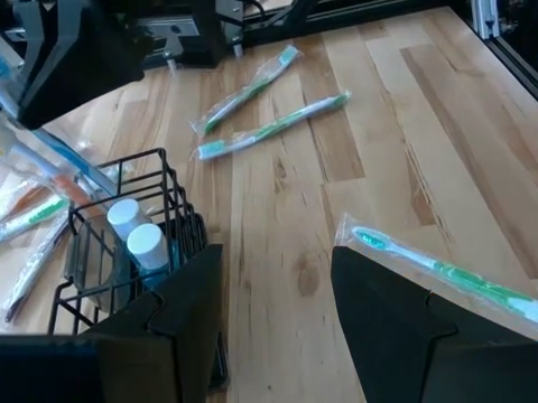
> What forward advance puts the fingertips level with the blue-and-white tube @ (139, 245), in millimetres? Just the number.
101
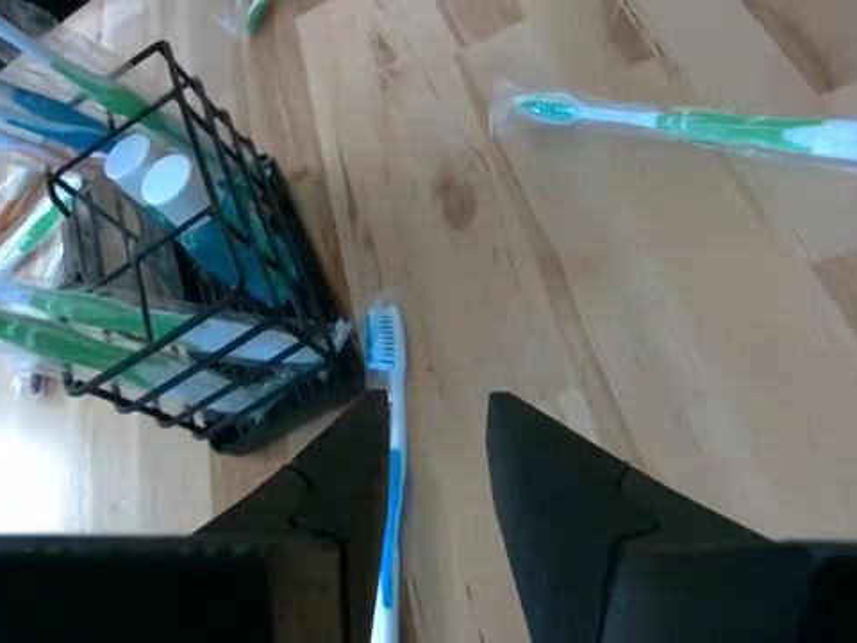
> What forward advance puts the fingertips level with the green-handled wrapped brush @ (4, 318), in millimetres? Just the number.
77
